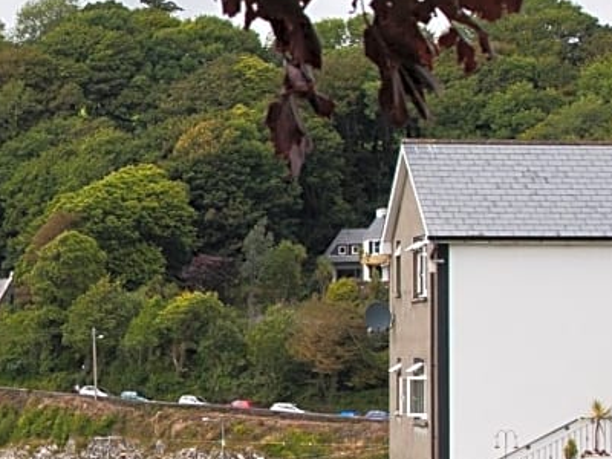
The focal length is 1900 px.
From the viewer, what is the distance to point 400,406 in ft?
140

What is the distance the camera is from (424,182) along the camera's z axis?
127ft

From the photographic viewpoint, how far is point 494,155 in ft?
130

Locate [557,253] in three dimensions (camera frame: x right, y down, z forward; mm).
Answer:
(5009, 473, 37985)

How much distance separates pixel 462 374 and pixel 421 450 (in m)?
2.66

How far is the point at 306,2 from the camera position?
4.45 m

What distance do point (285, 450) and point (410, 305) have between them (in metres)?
38.6

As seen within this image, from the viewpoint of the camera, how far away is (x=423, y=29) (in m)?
4.77

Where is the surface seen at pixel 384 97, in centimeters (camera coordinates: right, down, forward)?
(19, -32, 465)

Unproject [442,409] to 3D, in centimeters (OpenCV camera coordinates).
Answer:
(273, 358, 3793)

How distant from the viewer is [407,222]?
41541 mm

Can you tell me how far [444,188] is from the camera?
1533 inches

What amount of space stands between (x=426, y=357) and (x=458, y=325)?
1667 millimetres

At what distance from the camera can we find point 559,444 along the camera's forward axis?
36.0m

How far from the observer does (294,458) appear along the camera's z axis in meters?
77.8
